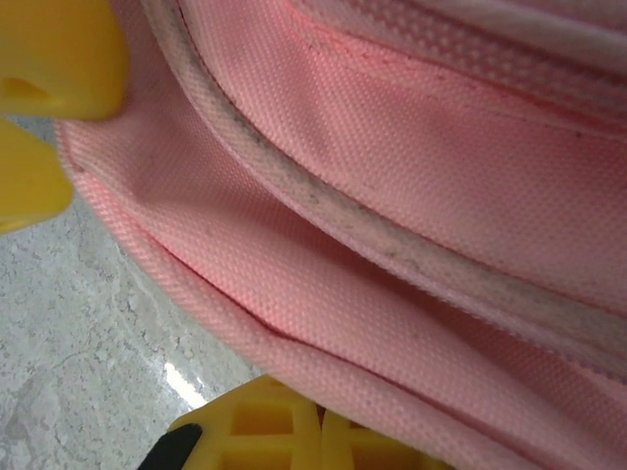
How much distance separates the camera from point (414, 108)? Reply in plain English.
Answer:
Close to 6.8 cm.
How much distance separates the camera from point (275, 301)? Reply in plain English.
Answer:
Close to 6.3 cm.
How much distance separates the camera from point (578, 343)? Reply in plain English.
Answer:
Close to 6.0 cm.
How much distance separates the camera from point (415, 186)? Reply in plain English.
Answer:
Close to 6.5 cm.
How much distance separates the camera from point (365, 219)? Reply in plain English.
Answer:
Close to 6.6 cm.
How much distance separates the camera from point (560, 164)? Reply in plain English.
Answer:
Close to 6.4 cm.
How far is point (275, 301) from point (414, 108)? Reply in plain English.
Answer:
roughly 4.2 cm
